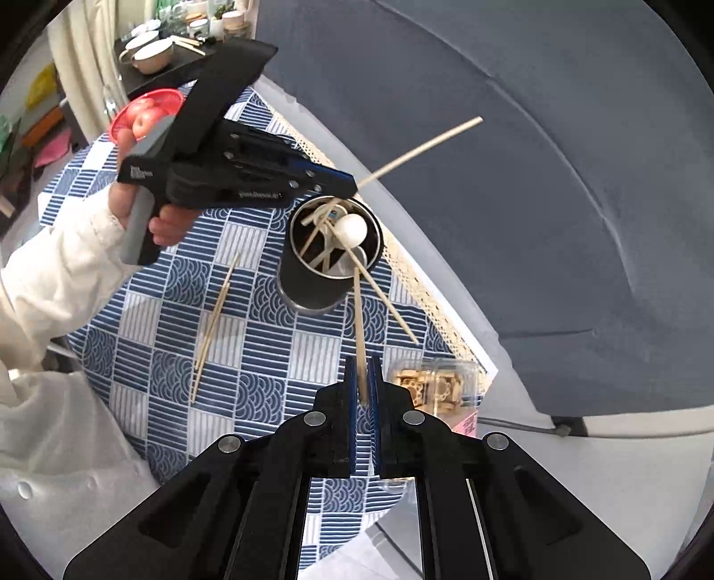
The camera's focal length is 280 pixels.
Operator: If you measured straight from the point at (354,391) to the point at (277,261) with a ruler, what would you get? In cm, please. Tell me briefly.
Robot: My estimate is 35.7 cm.
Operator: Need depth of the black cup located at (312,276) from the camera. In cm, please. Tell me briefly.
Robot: About 27.4 cm.
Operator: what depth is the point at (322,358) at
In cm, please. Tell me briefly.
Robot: Estimated at 40.4 cm.
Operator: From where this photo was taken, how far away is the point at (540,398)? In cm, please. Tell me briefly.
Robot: The camera is 47.7 cm from the point at (540,398).
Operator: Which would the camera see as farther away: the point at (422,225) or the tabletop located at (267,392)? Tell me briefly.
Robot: The point at (422,225) is the farther one.
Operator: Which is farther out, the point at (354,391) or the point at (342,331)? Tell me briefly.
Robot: The more distant is the point at (342,331).
